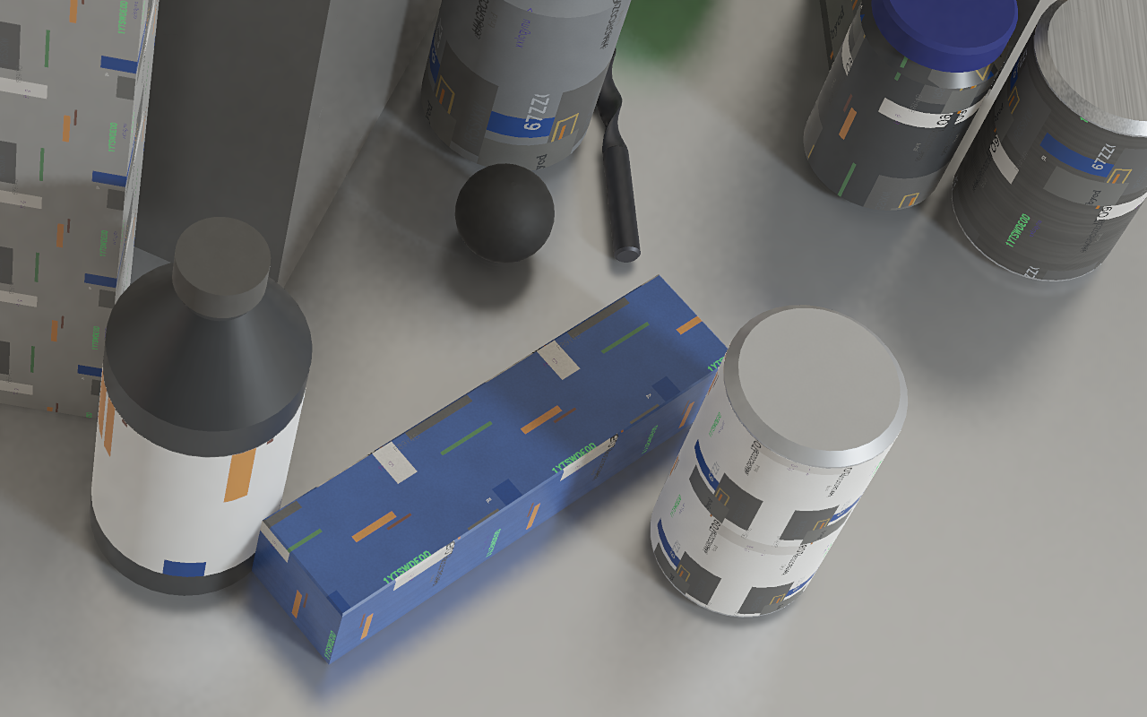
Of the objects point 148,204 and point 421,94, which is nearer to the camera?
point 148,204

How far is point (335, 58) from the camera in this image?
0.900 m

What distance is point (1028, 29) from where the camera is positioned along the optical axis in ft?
3.801

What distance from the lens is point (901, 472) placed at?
1015mm

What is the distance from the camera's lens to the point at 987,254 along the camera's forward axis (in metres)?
1.075

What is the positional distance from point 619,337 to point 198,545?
0.185 metres

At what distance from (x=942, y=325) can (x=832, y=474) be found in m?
0.205

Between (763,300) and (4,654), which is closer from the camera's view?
(4,654)

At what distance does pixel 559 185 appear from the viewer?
1.057m

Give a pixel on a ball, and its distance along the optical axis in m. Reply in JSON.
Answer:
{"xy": [504, 213], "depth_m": 0.999}

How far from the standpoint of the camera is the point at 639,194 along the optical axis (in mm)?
1063

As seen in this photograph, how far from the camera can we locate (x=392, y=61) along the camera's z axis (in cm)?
103.1

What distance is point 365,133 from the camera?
1.040 m

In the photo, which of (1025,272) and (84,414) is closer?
(84,414)

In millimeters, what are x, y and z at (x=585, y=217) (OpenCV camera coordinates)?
(5, -58, 1051)

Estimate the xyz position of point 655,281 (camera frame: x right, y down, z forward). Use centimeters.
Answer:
(3.2, -3.0, 99.0)

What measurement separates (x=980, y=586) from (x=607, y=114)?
253mm

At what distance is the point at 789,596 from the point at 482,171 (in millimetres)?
208
